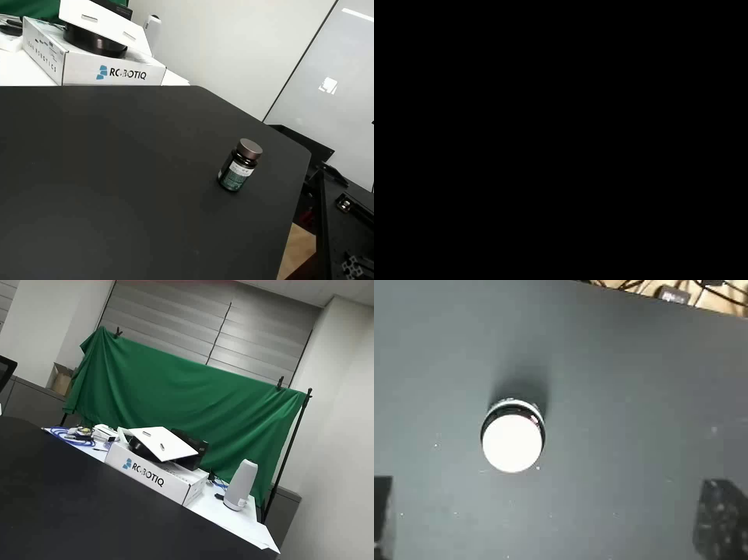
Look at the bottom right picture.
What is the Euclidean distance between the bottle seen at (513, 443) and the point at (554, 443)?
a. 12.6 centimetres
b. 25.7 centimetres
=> a
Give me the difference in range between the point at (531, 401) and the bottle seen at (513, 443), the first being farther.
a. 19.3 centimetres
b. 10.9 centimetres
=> b
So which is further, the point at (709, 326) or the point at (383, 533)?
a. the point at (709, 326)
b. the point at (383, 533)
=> a
